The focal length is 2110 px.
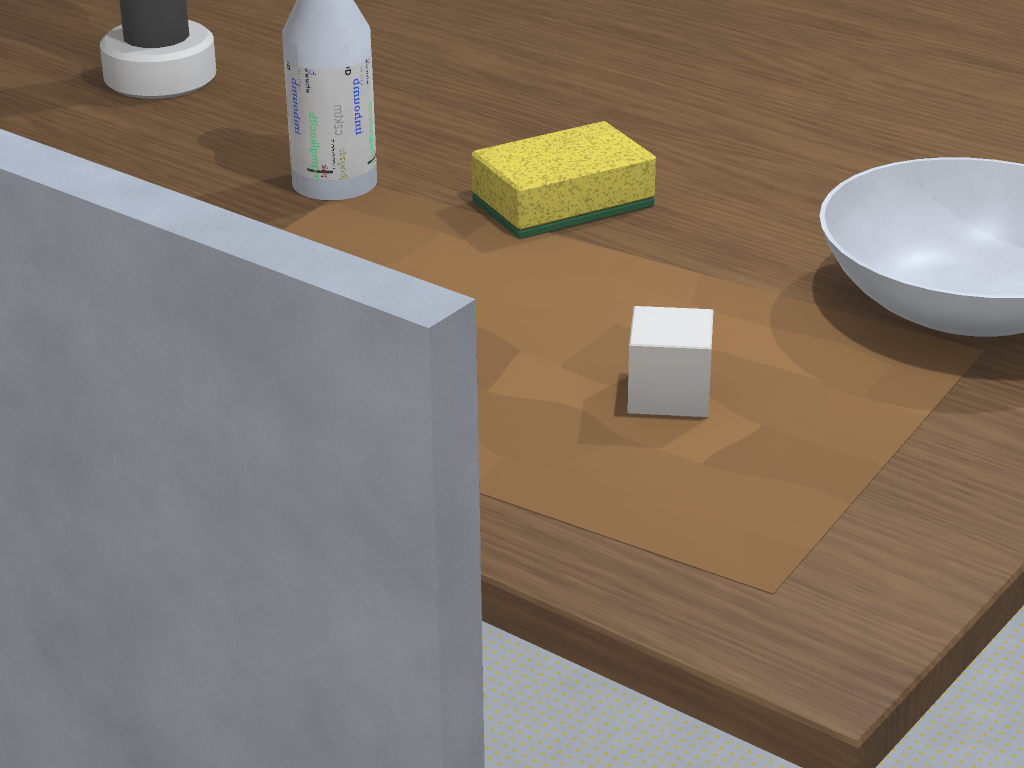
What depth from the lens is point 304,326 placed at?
58.4cm

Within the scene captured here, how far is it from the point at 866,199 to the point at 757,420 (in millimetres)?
224

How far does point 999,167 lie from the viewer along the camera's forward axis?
1.348 metres

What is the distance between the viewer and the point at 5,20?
1729 mm

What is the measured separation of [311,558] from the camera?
2.058 ft

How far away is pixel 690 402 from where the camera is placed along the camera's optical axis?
3.871 feet

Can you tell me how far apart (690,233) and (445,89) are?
0.298 m

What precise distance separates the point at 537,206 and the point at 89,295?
0.750m

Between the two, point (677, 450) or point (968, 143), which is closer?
point (677, 450)

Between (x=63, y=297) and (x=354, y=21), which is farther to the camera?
(x=354, y=21)

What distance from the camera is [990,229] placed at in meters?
1.346

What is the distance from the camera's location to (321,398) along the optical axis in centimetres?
59.3

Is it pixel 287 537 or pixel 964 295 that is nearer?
pixel 287 537

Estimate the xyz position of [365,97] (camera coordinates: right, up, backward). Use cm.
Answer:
(-9.8, 19.1, -140.8)

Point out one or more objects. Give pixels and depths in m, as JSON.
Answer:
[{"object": "sponge", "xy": [563, 179], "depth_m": 1.372}]

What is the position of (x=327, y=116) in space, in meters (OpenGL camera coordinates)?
(-0.123, 0.178, -1.399)

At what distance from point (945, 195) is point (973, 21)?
40.7 centimetres

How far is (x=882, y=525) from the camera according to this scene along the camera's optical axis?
3.585 ft
